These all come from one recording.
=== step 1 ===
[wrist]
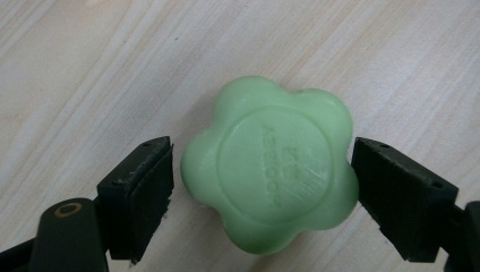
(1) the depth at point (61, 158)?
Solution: Point (61, 158) appears at a camera distance of 0.12 metres.
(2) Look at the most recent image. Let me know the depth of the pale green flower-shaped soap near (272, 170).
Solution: From the look of it, the pale green flower-shaped soap near (272, 170) is 0.08 metres from the camera.
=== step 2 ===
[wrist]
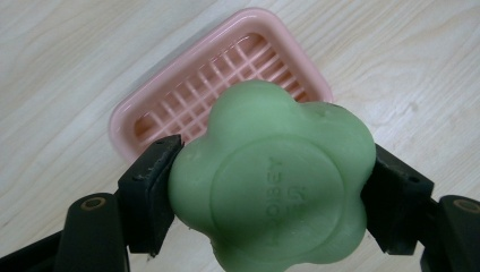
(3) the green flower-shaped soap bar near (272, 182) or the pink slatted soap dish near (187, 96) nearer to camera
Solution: In this photo, of the green flower-shaped soap bar near (272, 182) and the pink slatted soap dish near (187, 96), the one closer to the camera is the green flower-shaped soap bar.
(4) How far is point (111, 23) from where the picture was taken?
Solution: The distance between the lens and point (111, 23) is 0.17 metres.
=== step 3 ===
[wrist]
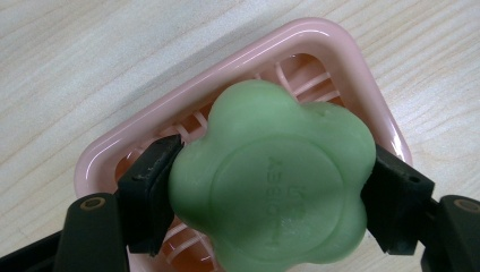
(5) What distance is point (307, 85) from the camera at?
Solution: Looking through the camera, point (307, 85) is about 0.11 metres away.
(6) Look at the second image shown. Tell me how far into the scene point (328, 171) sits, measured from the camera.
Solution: The depth at point (328, 171) is 0.07 metres.
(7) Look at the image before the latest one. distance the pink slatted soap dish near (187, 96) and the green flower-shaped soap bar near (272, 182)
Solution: As the crow flies, the pink slatted soap dish near (187, 96) to the green flower-shaped soap bar near (272, 182) is 0.11 metres.
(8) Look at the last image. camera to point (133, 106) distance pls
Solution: The distance between the lens and point (133, 106) is 0.12 metres.
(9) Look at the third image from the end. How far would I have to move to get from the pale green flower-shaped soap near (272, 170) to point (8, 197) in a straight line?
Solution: Measured in 3D, the distance from the pale green flower-shaped soap near (272, 170) to point (8, 197) is 0.13 metres.
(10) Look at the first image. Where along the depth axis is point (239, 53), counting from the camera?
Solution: The range from the camera to point (239, 53) is 0.12 metres.
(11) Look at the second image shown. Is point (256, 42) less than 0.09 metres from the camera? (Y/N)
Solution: N
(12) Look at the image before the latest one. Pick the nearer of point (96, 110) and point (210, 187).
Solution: Of point (96, 110) and point (210, 187), the lower depth value goes to point (210, 187).
